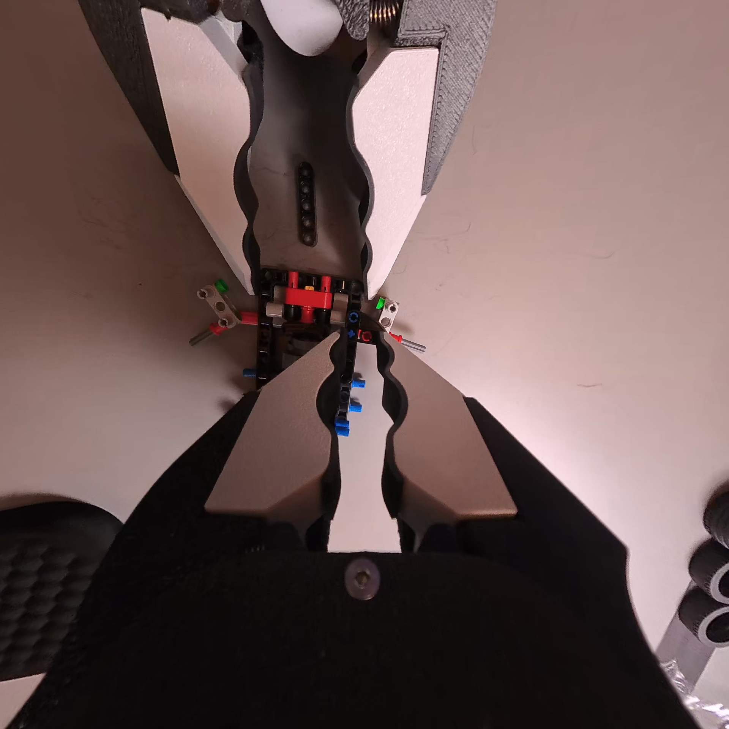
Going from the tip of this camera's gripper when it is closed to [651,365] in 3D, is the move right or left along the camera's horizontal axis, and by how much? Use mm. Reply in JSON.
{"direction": "right", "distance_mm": 177}

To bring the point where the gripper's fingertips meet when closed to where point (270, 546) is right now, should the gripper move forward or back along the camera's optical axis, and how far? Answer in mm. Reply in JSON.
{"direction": "back", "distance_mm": 95}

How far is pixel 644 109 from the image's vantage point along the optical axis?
15.5cm

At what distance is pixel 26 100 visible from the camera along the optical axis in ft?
0.50

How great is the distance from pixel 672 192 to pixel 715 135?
3.1 cm

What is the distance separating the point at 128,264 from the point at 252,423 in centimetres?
15.2

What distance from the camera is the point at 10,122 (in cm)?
15.4

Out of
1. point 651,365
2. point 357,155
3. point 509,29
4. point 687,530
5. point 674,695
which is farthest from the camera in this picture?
point 687,530

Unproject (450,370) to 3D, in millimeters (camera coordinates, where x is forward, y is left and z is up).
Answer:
(189, -53, -4)

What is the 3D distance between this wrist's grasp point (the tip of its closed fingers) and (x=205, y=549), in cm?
11.2

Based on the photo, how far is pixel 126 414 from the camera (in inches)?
7.63

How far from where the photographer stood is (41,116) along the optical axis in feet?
0.50

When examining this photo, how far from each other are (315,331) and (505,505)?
0.13 meters

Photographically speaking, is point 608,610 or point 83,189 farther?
point 83,189

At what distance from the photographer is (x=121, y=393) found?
0.19m

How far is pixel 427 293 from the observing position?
0.582ft

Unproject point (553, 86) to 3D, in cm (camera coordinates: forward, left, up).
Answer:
(15.2, -9.4, 13.8)

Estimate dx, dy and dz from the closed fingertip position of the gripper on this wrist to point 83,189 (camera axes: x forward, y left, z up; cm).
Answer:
(0.9, 14.9, 7.8)

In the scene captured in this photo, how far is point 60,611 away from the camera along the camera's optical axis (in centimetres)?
20.7

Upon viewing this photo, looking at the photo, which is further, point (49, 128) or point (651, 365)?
point (651, 365)

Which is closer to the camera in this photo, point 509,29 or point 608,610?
point 608,610

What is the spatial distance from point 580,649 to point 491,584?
0.01 metres

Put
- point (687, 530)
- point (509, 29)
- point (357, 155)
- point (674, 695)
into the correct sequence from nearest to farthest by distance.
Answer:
point (674, 695)
point (357, 155)
point (509, 29)
point (687, 530)

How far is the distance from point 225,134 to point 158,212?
96mm

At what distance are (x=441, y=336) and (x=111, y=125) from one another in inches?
8.08

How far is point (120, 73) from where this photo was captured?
0.08m

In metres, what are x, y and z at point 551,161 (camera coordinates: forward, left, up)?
(0.161, -0.098, 0.107)
